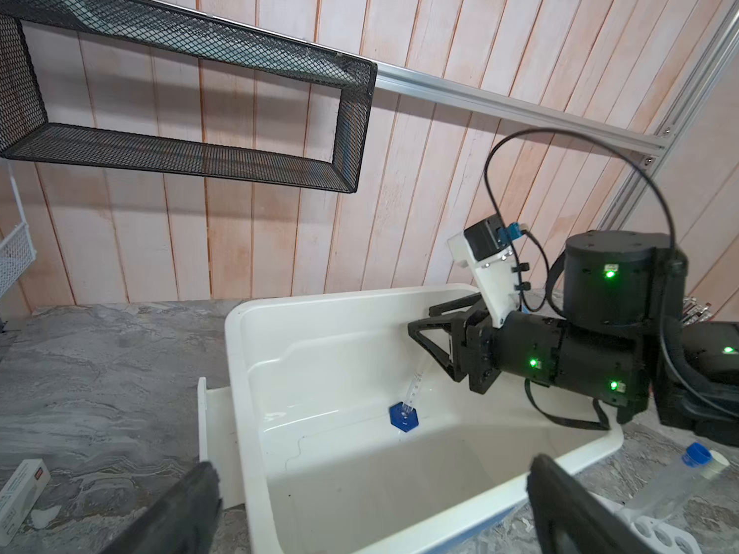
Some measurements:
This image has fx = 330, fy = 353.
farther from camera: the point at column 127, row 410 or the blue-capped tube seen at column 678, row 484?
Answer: the point at column 127, row 410
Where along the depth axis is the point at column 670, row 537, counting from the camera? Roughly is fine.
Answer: 36 cm
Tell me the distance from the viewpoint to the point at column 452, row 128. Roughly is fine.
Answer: 59 cm
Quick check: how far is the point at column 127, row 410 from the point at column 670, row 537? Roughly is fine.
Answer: 64 cm
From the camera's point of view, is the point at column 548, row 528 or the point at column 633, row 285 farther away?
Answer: the point at column 633, row 285
